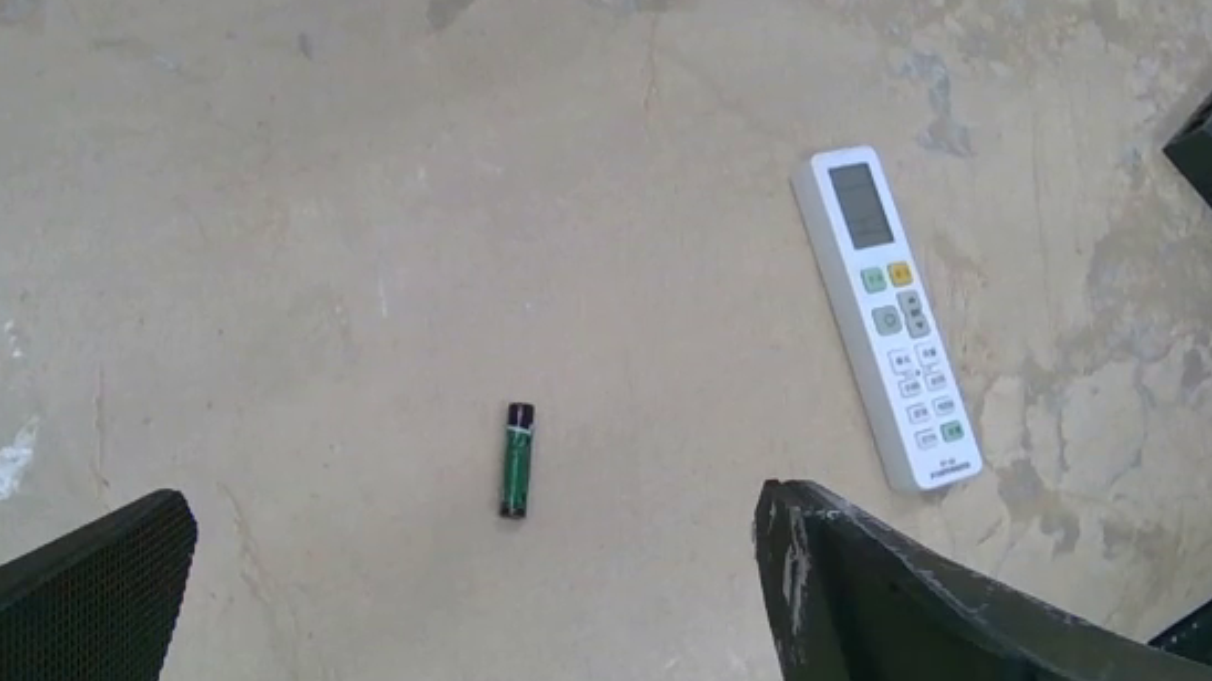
Question: At what distance from the camera does the remote control appear, in centimetres? Round it.
Answer: Somewhere near 40 cm.

Question: How much jaw opening does the remote control require, in centimetres? Round it.
Answer: The remote control: about 4 cm.

Question: length the remote control please
[centimetres] Round it.
Answer: Somewhere around 15 cm.

